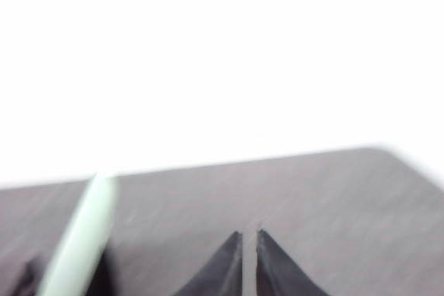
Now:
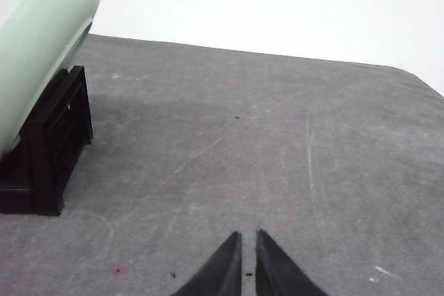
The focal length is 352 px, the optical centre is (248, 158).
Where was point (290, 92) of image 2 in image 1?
[283, 198]
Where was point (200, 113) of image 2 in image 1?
[207, 242]
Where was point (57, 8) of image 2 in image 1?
[86, 238]
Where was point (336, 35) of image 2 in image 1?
[314, 132]
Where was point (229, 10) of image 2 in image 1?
[218, 132]
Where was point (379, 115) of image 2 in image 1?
[365, 207]
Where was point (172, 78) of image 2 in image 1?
[179, 208]
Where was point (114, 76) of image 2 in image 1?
[128, 221]
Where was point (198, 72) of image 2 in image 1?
[200, 195]
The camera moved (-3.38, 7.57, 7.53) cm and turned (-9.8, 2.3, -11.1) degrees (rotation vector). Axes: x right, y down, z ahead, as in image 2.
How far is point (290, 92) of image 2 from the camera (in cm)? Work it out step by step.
In image 1: (283, 198)
Lens distortion: small
Corrected for the turn = (283, 198) rotated by (9.8, -2.3, 11.1) degrees = (266, 143)
Shift in y = 143 − 92 = 51 px
Pixels from centre = 143 − 158 = -15 px
Depth = (focal length × move down − pixels from centre × move ahead) / shift = (352 × 7.57 − (-15) × 7.53) / 51 = (2664.64 − (-112.95)) / 51 = 2777.59 / 51 = 54.5 cm
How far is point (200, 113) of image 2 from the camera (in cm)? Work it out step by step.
In image 1: (207, 242)
Lens distortion: small
Corrected for the turn = (207, 242) rotated by (9.8, -2.3, 11.1) degrees = (184, 170)
Shift in y = 170 − 113 = 57 px
Pixels from centre = 170 − 158 = 12 px
Depth = (focal length × move down − pixels from centre × move ahead) / shift = (352 × 7.57 − 12 × 7.53) / 57 = (2664.64 − 90.36) / 57 = 2574.28 / 57 = 45.2 cm
